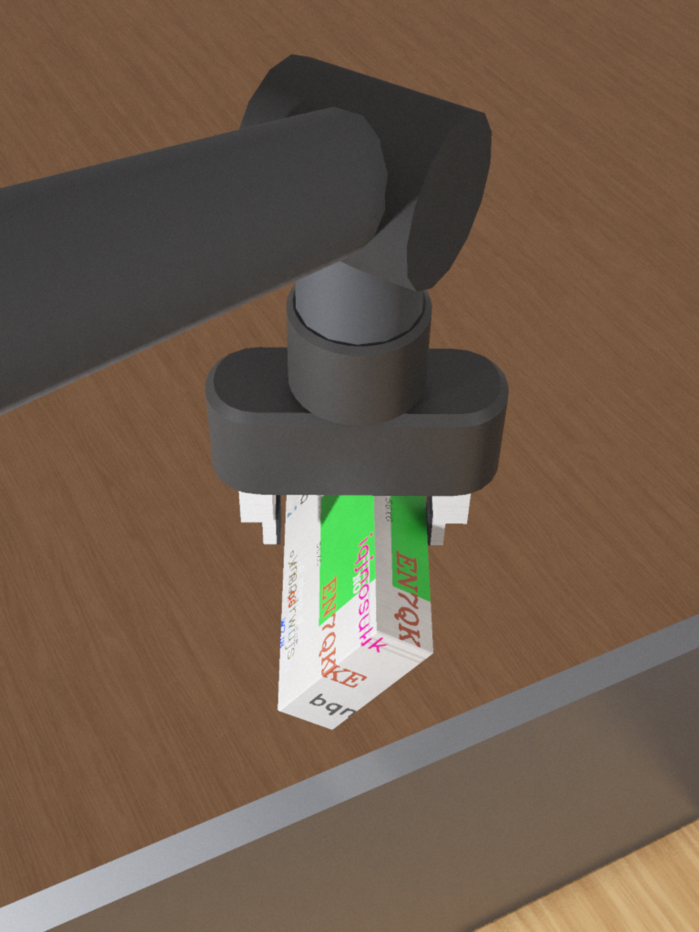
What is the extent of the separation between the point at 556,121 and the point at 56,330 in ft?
11.430

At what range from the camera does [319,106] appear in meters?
0.517

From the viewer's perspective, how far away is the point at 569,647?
2.258 meters

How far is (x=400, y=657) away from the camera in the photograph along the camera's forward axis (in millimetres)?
659

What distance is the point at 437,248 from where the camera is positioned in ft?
1.770

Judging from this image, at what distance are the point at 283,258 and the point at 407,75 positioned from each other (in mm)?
3509

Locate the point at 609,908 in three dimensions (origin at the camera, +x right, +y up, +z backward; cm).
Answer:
(17.4, -29.6, -87.9)

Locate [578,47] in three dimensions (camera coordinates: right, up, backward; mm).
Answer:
(695, 1270, -3993)

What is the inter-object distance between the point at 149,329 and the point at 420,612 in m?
0.319

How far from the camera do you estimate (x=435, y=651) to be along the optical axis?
7.331 feet

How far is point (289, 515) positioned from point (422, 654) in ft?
0.518

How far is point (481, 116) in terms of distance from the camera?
52.5 centimetres

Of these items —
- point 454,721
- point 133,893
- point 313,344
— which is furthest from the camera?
point 454,721

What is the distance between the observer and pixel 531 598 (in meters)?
2.336

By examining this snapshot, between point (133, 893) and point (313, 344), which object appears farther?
point (133, 893)

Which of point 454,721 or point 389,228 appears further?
point 454,721

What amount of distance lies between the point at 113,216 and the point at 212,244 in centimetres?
4.2

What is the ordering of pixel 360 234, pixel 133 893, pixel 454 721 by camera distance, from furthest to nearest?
pixel 454 721 > pixel 133 893 > pixel 360 234

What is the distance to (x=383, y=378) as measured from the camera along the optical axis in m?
0.591

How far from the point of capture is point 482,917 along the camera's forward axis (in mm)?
858

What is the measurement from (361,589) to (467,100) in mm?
3235

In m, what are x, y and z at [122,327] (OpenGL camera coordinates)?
(-0.064, 0.039, -0.371)
